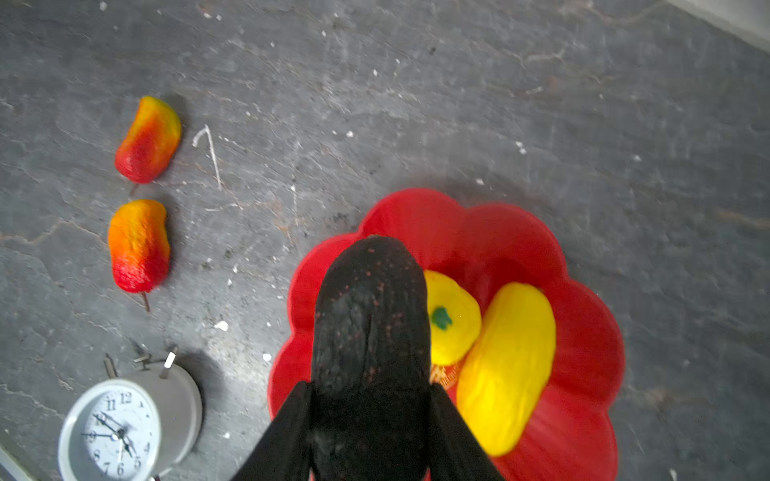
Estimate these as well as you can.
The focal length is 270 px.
1. in the image, relative to the red bowl at (487, 244), is the orange-red oblong fake fruit at (150, 142) left or right?
Left
2. If the long yellow fruit at (509, 361) is your reference, is the orange-red oblong fake fruit at (150, 142) up or down in this image?
Up
3. In comparison with the long yellow fruit at (509, 361), is the orange-red oblong fake fruit at (150, 142) positioned left or right in the photo?
Left
4. Should the orange-red oblong fake fruit at (150, 142) go down or up in the frame in order to reach the red bowl at (487, 244)?
Down
